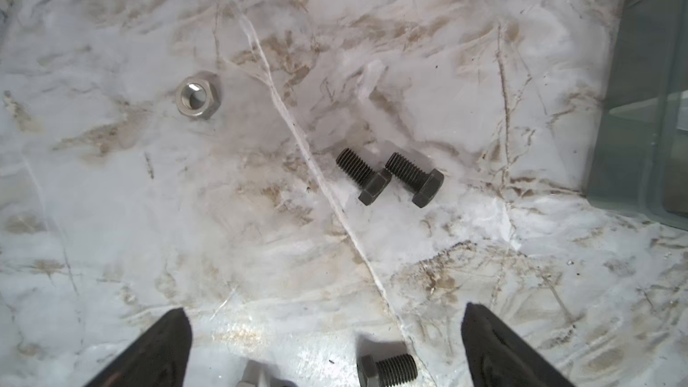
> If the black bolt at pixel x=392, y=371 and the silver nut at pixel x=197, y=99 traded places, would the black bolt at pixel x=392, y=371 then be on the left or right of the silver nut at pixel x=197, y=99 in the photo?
left
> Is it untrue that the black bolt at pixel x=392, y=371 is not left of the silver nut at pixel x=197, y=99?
no
